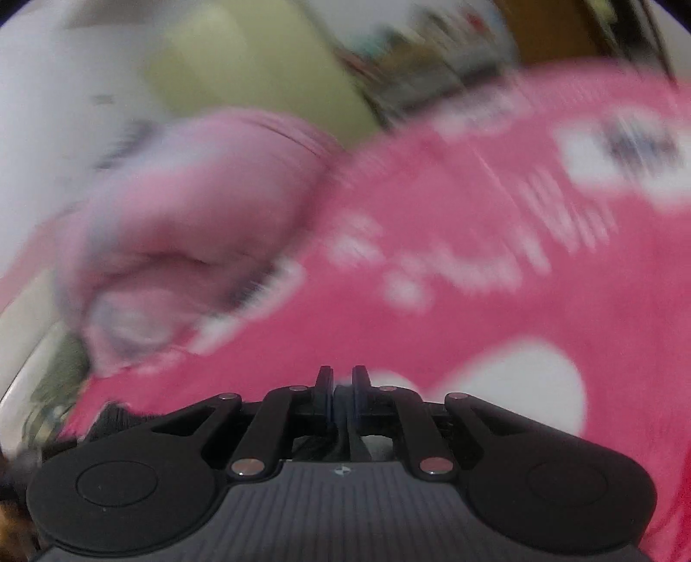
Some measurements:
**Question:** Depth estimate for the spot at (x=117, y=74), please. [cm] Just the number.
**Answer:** 129.5

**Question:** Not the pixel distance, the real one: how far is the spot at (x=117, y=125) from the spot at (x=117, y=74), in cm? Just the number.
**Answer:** 47.7

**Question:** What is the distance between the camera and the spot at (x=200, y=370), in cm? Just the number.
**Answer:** 36.4

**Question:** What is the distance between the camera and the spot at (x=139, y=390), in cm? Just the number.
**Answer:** 43.4

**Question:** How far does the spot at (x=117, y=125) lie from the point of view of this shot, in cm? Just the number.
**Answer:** 129.8

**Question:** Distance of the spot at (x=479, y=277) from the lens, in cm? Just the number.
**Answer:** 22.1

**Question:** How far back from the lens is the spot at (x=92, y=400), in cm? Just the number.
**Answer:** 55.1

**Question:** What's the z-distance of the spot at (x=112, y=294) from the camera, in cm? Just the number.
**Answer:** 48.2

